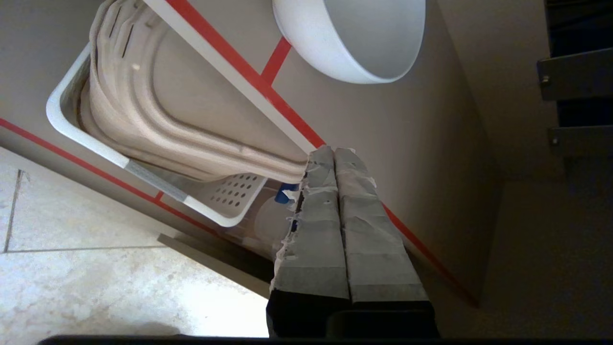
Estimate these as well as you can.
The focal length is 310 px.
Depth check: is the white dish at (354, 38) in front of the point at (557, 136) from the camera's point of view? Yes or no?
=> yes
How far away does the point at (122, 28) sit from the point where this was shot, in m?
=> 0.227m
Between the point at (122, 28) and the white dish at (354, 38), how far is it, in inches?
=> 6.7in
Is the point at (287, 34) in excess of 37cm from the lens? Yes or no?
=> no
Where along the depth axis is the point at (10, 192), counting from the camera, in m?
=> 0.466m
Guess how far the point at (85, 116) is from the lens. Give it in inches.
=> 12.2in
